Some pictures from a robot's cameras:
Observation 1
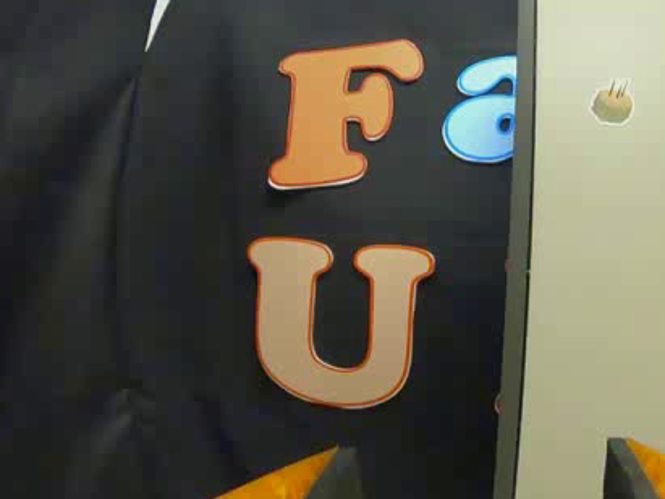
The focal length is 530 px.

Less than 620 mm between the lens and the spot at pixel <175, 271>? nope
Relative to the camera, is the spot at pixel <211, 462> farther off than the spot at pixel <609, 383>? yep
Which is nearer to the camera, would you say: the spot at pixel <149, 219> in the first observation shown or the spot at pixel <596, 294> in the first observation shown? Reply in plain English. The spot at pixel <596, 294> in the first observation shown, by the look of it.
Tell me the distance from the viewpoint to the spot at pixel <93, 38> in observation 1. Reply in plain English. 847 mm, roughly.
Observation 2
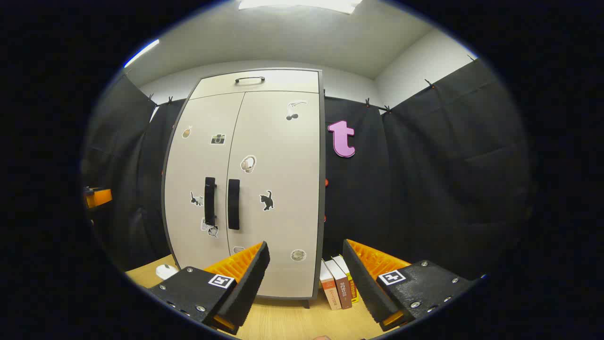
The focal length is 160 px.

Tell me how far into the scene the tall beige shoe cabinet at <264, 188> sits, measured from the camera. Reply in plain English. Depth: 400 mm.
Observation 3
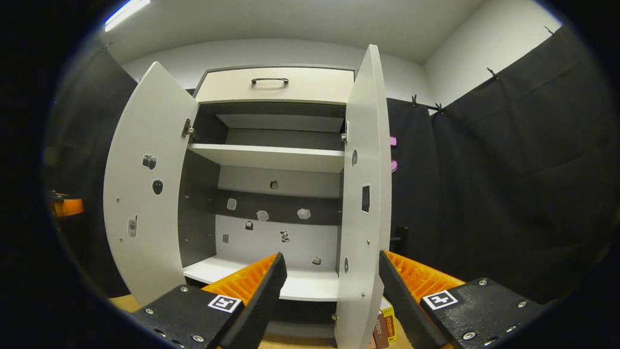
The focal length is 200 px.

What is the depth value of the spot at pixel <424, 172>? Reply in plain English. I'd say 992 mm.
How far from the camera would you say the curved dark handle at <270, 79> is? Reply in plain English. Roughly 534 mm.
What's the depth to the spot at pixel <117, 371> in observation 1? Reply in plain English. Estimated at 907 mm.
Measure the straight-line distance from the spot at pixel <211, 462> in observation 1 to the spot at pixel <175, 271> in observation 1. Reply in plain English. Straight line: 425 mm.
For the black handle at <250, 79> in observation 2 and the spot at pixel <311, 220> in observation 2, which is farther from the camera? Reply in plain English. I think the black handle at <250, 79> in observation 2.
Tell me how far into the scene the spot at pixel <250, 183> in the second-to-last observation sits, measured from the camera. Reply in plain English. Looks like 400 mm.
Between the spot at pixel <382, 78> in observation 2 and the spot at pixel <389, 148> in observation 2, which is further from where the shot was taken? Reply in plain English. The spot at pixel <382, 78> in observation 2 is more distant.
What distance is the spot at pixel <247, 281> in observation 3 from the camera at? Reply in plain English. The camera is 105 mm from the spot at pixel <247, 281> in observation 3.
